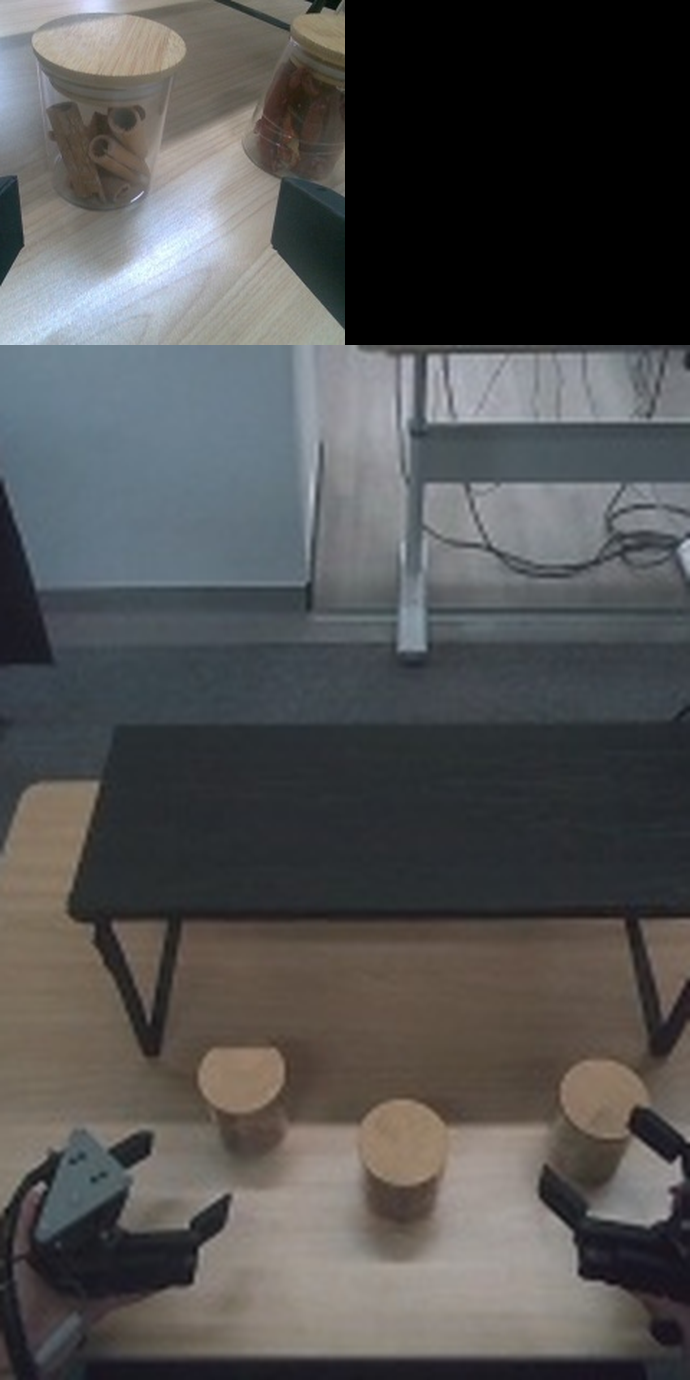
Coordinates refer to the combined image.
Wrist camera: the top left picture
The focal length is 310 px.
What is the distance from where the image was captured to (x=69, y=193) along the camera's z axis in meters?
0.17

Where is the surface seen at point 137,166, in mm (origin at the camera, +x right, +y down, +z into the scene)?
(-18, -3, 160)

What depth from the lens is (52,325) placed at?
12.8 cm

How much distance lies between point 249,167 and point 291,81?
61 millimetres

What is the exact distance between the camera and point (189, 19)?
415 millimetres

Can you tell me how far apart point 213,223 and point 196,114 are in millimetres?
107

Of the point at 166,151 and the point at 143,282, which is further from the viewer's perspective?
the point at 166,151

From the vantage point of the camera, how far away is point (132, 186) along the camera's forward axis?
0.560ft

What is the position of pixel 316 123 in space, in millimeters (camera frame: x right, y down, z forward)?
(82, -28, 195)

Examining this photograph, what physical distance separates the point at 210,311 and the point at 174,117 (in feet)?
0.49

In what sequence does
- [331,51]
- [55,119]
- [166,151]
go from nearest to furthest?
[55,119]
[331,51]
[166,151]

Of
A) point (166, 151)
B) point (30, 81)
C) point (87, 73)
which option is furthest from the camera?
point (30, 81)

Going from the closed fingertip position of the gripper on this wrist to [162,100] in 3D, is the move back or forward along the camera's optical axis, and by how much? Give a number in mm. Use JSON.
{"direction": "forward", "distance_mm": 28}

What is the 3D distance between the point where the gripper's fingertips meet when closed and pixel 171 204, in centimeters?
7.6

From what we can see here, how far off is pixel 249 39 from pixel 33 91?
0.27 m

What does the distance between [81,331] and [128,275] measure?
3.4 cm

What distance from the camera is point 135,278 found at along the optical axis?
15.2cm

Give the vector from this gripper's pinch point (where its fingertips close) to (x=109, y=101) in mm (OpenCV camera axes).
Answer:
(-16, -36, 10)

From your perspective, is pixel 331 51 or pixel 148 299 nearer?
pixel 148 299

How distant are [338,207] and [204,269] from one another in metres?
0.10

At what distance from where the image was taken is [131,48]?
13.2 centimetres

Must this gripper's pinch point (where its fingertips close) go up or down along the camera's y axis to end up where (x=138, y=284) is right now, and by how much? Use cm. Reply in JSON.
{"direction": "down", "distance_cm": 4.6}

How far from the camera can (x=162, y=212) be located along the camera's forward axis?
184mm

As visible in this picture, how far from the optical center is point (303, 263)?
3.54 inches

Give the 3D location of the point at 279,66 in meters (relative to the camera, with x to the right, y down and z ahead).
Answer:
(0.064, -0.064, 0.203)

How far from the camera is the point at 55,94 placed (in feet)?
0.41

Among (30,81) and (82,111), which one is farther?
(30,81)
